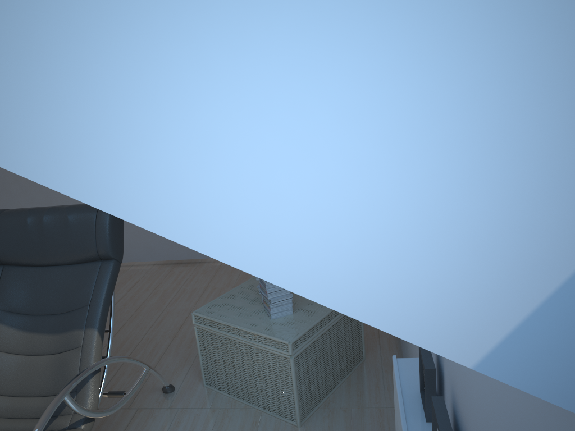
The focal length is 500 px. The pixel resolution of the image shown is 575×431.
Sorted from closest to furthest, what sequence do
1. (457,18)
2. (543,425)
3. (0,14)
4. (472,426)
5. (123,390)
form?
(457,18) < (0,14) < (543,425) < (472,426) < (123,390)

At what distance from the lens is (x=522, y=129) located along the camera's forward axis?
1.16 ft

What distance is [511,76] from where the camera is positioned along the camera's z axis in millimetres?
345

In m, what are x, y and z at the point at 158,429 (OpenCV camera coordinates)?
(-0.71, 1.18, 2.74)

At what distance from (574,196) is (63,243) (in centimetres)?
260

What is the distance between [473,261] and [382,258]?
7cm

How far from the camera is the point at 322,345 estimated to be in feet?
9.07

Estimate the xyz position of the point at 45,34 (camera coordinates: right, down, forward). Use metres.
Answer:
(-0.18, -0.14, 0.38)

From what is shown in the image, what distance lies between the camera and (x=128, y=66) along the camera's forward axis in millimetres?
376

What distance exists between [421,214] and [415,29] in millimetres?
134

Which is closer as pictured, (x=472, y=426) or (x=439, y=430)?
(x=472, y=426)

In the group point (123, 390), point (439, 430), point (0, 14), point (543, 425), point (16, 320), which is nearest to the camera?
point (0, 14)

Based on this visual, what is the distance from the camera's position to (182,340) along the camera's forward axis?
12.0 feet

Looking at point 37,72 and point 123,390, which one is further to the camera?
point 123,390

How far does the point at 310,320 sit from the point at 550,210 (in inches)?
94.9

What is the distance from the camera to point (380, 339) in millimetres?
3403

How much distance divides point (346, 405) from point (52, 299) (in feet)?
5.47

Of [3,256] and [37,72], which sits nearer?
[37,72]

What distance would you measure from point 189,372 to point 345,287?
10.1 ft

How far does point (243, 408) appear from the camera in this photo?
2838mm

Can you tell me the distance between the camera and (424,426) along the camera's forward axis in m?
1.45

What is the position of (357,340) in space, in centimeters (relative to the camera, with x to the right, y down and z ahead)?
(44, 78, 312)

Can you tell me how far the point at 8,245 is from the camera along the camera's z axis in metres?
2.60
